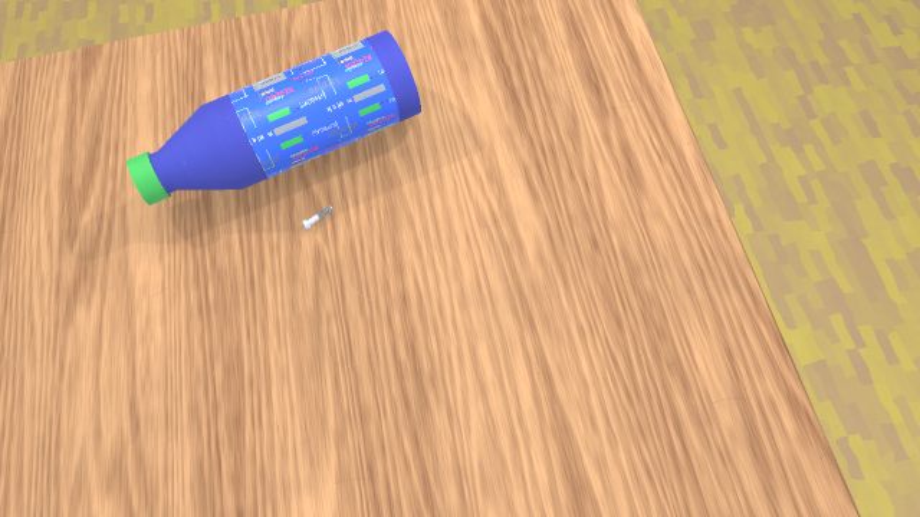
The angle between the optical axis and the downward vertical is 29°.
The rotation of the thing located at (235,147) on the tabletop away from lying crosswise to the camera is 26°.
